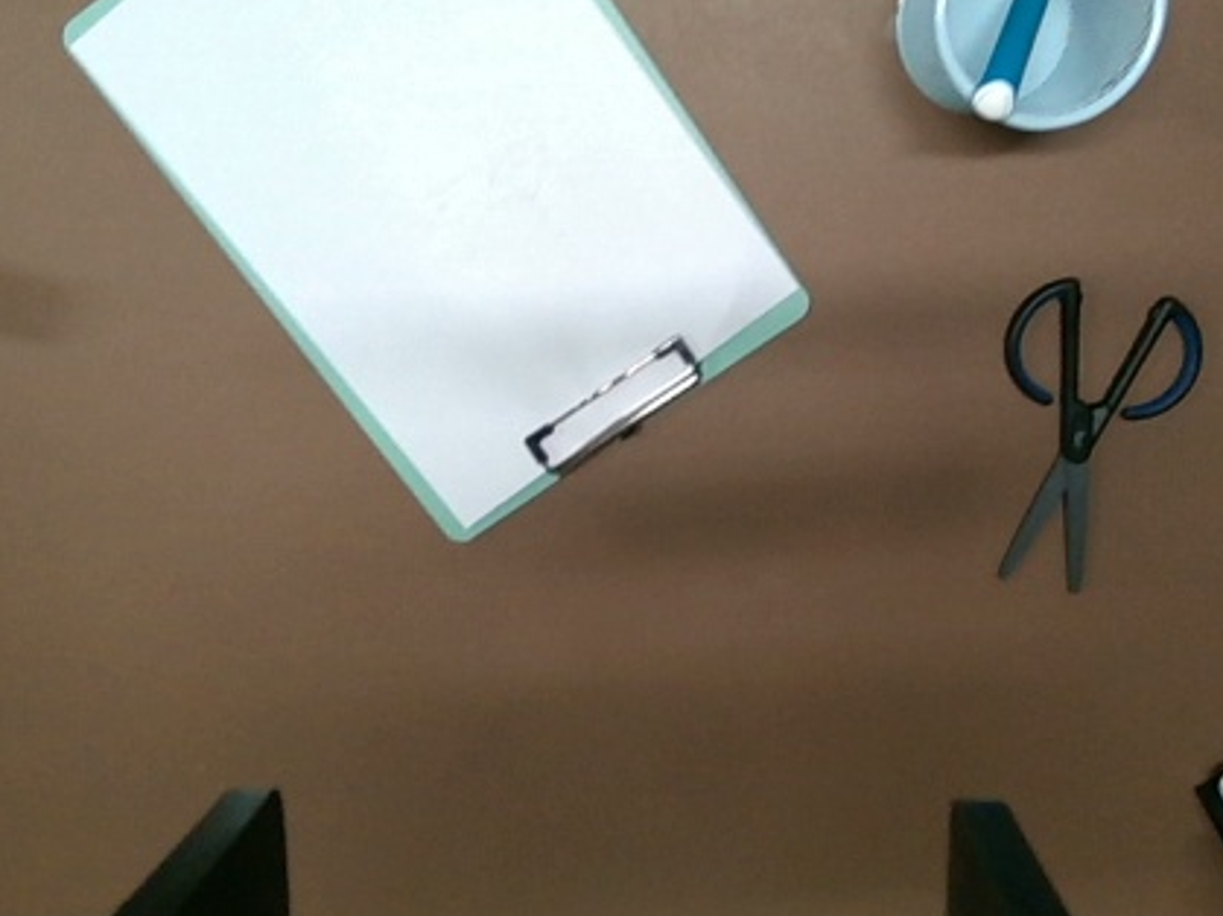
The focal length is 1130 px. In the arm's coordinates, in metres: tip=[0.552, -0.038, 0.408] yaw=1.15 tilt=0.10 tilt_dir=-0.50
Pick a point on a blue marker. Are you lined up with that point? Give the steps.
Blue marker: at (1017, 36)
Where the gripper would land: (677, 360)
Gap right in the image: about 0.143 m
Gap up in the image: about 0.144 m
Image right, in the arm's axes = (cos(yaw), sin(yaw)) = (cos(1.15), sin(1.15)) = (0.408, 0.913)
Image up, in the arm's axes = (-sin(yaw), cos(yaw)) = (-0.913, 0.408)
Move = gap right * image right + gap up * image up = 0.143 * (0.408, 0.913) + 0.144 * (-0.913, 0.408) = (-0.073, 0.189) m
New position = tip + move = (0.552, -0.038) + (-0.073, 0.189) = (0.479, 0.151) m
Length of the move = sqrt((-0.073)^2 + 0.189^2) = 0.203 m
Lined up (within 0.02 m)? 0.203 >= 0.02, so no
